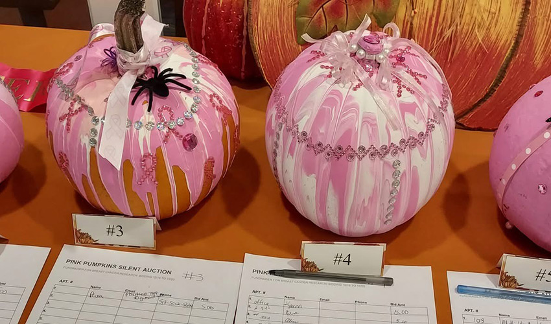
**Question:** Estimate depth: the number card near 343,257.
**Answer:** 39.3 inches

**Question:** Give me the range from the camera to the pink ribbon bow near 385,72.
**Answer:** 36.8 inches

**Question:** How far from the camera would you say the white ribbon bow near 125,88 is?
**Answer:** 37.7 inches

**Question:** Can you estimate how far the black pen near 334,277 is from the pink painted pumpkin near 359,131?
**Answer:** 7.5 inches

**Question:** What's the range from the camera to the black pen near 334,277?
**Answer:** 39.5 inches

